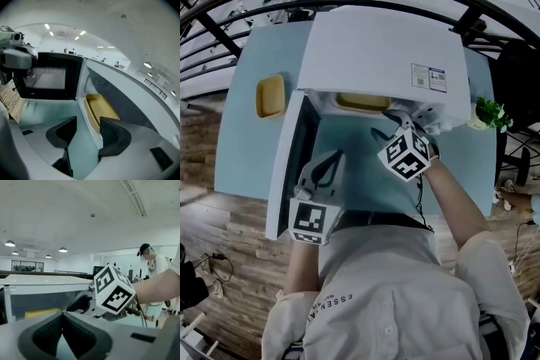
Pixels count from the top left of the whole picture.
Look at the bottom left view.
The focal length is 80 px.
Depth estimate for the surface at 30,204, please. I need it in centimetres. 180.5
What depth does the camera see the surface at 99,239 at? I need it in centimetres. 404.0
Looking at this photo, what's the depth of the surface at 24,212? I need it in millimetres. 2002
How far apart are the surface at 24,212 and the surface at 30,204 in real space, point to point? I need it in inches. 20.3
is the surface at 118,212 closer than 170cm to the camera no
